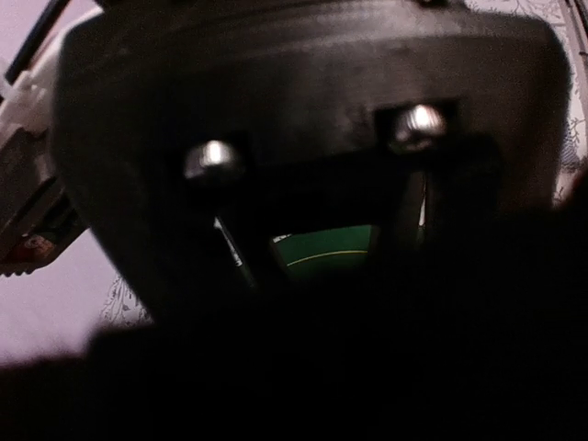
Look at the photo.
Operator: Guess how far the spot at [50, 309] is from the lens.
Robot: Close to 47.0cm.
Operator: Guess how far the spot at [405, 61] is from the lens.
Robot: Close to 2.8cm.
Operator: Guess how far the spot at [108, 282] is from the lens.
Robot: Close to 56.7cm.
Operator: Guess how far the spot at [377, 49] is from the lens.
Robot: Close to 2.8cm.
